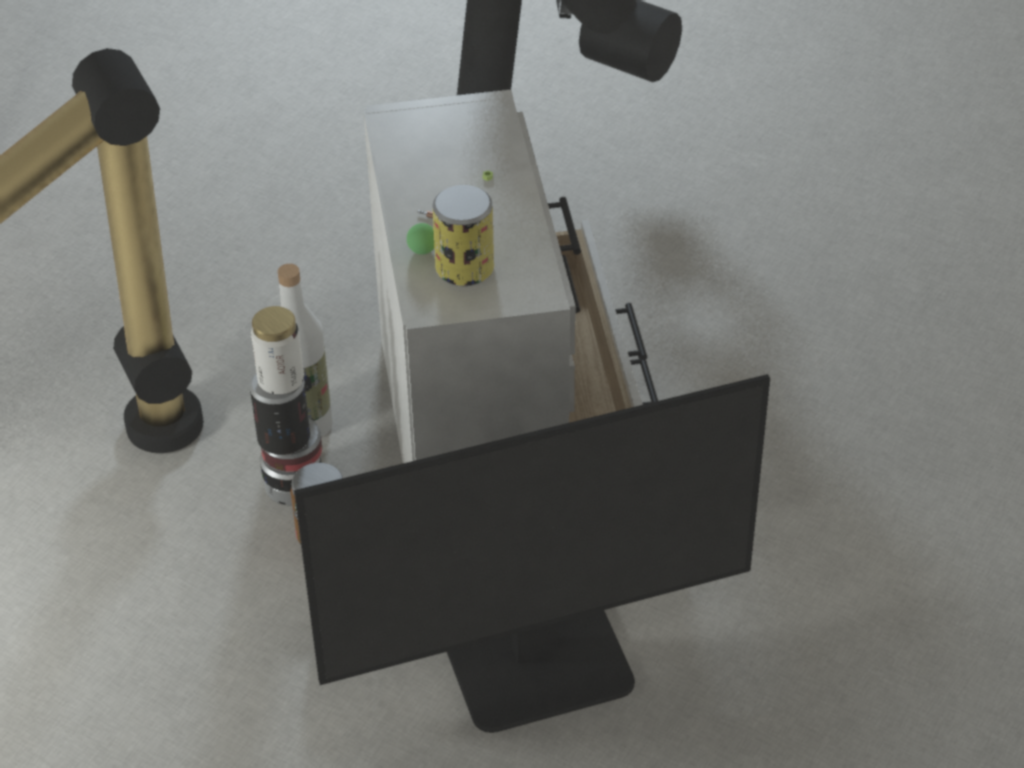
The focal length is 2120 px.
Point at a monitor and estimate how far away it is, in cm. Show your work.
Location: (533, 549)
Edges: (312, 631), (755, 522)
Size in pixels = √((755 − 312)² + (631 − 522)²) = 456 px
Actual size ≈ 58.2 cm
Depth = focal length × actual size ÷ size in pixels = 2120 × 58.2 ÷ 456 = 270.6 cm
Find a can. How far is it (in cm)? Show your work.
Location: (280, 419)
Edges: (254, 416), (307, 410)
Size in pixels = √((307 − 254)² + (416 − 410)²) = 53 px
Actual size ≈ 7.1 cm
Depth = focal length × actual size ÷ size in pixels = 2120 × 7.1 ÷ 53 = 284.0 cm
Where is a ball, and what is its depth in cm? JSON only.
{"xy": [421, 238], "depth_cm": 267.5}
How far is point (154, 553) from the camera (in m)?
2.94
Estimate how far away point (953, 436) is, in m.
3.07
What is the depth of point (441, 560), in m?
2.57
